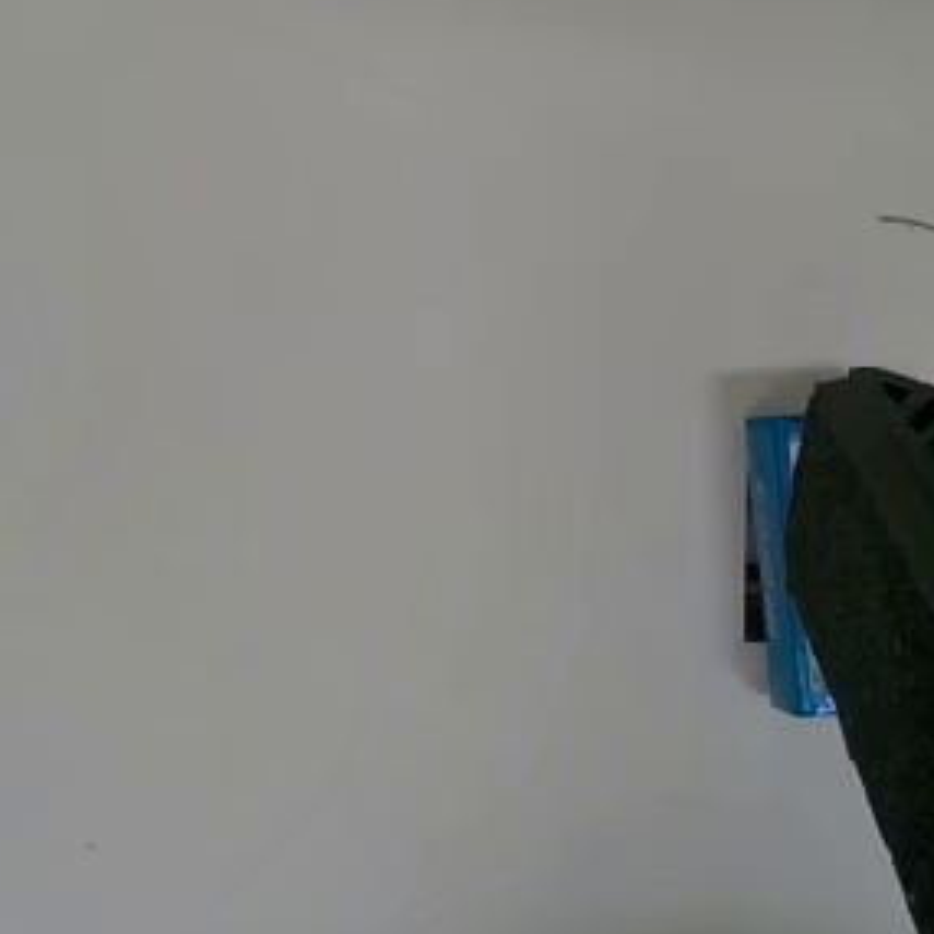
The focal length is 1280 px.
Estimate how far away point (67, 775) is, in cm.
31.2
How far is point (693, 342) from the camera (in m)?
0.35
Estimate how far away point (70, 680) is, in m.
0.31
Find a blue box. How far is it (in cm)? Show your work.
Pixel: (784, 689)
Edges: (769, 421), (803, 717)
Size in pixels = √((803 - 769)² + (717 - 421)²) = 298 px
Actual size ≈ 7.7 cm
Distance = focal length × actual size / size in pixels = 1280 × 7.7 / 298 = 33.1 cm
